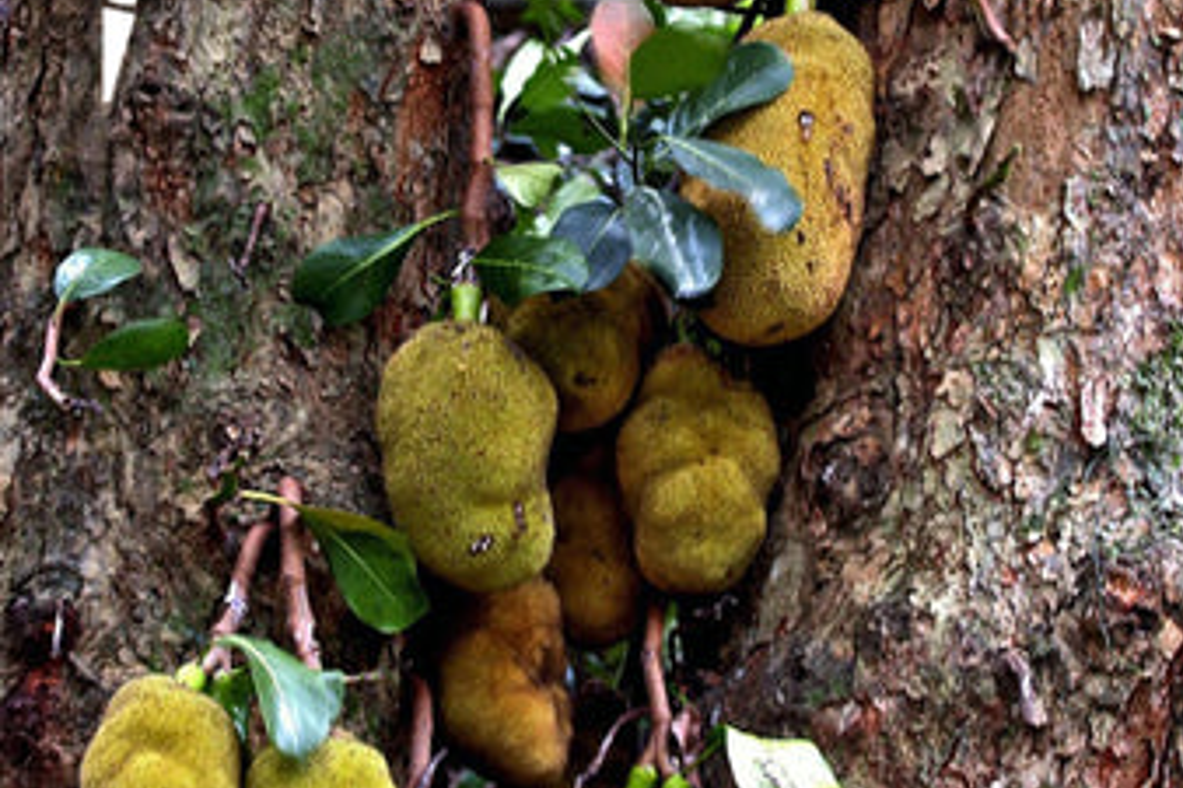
If you stretched a string from the dark green leaf seen at [355, 274] straight to point [880, 436], how long would it be?
0.51 m
If you stretched a string from the jackfruit seen at [817, 176] straight to point [726, 576], how long would it be?
0.40 m
If you stretched a string from point [26, 394] straight to point [992, 68], how long would it be?
0.95 m
Estimate how far from the lens the jackfruit seen at [817, 176] is.
2.74 m
For this image, determine the depth of the dark green leaf seen at [355, 274].
2.64 m
